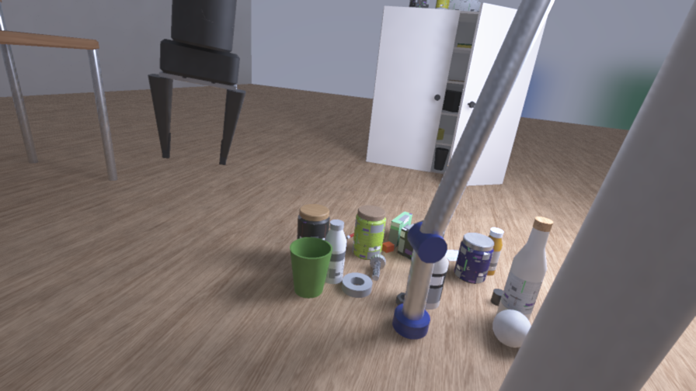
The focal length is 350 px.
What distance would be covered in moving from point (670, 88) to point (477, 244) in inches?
26.17

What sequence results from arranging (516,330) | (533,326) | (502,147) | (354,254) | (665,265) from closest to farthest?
(665,265)
(533,326)
(516,330)
(354,254)
(502,147)

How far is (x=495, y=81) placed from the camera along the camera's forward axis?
1.646ft

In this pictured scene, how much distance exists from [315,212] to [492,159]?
3.514 feet

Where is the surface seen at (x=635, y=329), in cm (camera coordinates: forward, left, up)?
(18.8, -15.7, -7.3)

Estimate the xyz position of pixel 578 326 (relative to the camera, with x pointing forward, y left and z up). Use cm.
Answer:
(20.8, -13.9, -7.9)

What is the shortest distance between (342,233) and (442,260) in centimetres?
21.5

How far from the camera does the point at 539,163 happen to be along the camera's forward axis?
2125 mm

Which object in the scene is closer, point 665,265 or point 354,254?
point 665,265

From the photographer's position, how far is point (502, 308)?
70.0 cm

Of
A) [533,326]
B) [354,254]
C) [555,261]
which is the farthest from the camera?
[555,261]

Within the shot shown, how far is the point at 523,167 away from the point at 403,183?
921 millimetres

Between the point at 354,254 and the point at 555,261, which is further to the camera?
the point at 555,261

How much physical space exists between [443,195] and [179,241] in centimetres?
68.3

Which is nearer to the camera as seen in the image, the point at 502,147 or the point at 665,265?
the point at 665,265

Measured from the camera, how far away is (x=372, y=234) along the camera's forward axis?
85.5 centimetres

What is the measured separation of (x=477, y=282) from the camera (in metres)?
0.82

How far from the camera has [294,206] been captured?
1.16 metres

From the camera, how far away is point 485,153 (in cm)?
152.1

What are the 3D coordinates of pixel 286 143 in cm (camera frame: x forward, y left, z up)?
(198.0, 35.4, 29.6)

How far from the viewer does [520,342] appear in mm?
617

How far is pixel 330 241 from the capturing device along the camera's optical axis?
745 mm

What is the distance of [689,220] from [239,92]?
0.45 metres
